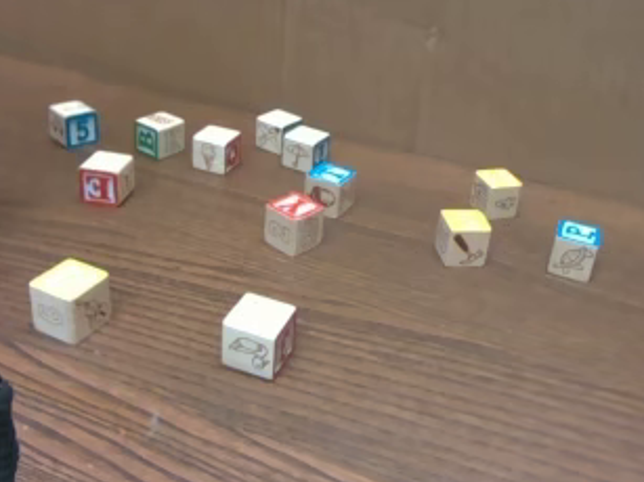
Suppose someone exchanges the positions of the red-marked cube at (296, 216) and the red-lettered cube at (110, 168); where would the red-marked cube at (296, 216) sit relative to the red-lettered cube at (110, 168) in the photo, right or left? left
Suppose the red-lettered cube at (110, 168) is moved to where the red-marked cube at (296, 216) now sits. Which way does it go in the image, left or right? right
